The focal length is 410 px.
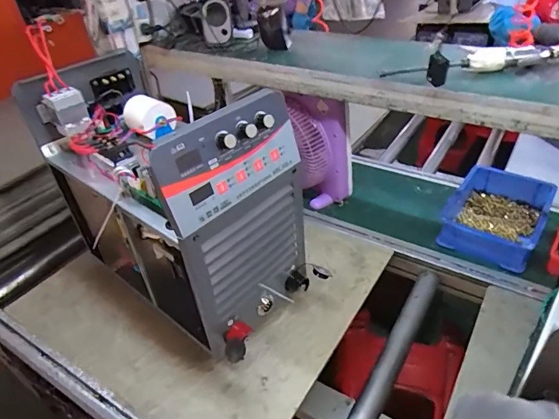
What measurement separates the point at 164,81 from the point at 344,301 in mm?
936

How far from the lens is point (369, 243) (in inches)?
40.26

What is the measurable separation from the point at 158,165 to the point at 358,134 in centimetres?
109.0

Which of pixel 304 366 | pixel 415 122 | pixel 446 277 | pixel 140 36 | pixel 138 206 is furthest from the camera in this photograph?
pixel 415 122

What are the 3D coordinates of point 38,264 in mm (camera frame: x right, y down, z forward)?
(-635, 145, 1103)

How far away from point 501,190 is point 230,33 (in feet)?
2.79

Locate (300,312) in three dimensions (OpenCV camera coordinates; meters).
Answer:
(0.046, 0.220, 0.876)

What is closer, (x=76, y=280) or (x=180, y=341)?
(x=180, y=341)

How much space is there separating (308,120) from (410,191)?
16.36 inches

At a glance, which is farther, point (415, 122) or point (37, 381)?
point (415, 122)

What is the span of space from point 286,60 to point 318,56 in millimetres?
78

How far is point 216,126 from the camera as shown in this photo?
57.8cm

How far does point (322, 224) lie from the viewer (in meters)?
1.11

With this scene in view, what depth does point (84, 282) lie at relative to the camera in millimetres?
998

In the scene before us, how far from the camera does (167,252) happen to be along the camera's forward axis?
0.79m

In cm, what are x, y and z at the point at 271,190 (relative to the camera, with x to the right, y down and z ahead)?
(-1.4, -3.2, 68.8)

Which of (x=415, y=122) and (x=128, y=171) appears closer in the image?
(x=128, y=171)

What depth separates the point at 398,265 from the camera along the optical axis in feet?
3.30

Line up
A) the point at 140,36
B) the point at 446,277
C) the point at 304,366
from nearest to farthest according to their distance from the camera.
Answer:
the point at 304,366
the point at 446,277
the point at 140,36

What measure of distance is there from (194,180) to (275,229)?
0.22 m

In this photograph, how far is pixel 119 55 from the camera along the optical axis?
0.87 metres

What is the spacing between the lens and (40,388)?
1108 mm

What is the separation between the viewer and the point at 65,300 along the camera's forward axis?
0.97m
